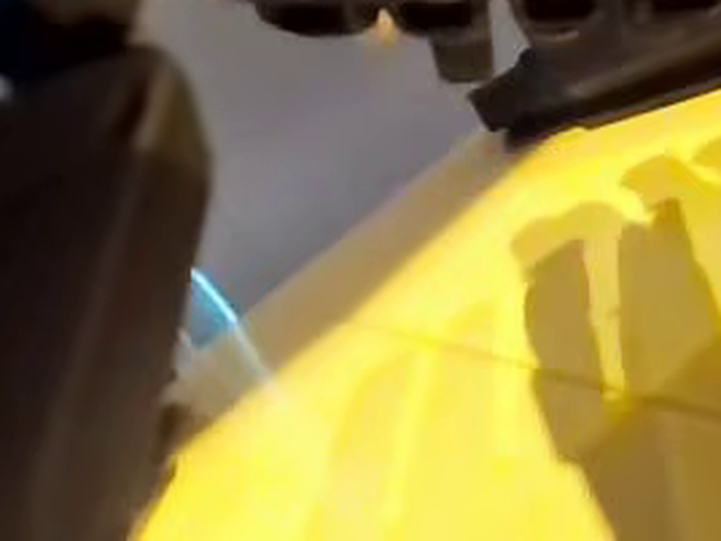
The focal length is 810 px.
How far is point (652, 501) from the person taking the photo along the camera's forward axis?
14.2 centimetres

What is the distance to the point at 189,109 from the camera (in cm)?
6.6

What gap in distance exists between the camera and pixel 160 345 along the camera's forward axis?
2.88 inches

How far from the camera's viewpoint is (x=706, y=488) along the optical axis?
137mm

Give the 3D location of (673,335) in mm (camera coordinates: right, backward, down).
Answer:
(65, -168, 14)

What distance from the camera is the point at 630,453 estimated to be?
154 mm

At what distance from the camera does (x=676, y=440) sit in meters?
0.15

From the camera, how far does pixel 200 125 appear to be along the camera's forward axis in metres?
0.07

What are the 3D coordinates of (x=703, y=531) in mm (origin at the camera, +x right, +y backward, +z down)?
(55, -132, 41)

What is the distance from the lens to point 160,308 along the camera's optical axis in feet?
0.23

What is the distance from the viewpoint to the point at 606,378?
0.17 meters

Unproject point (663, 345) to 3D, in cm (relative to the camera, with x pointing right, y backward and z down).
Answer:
(6.3, -16.8, 1.6)
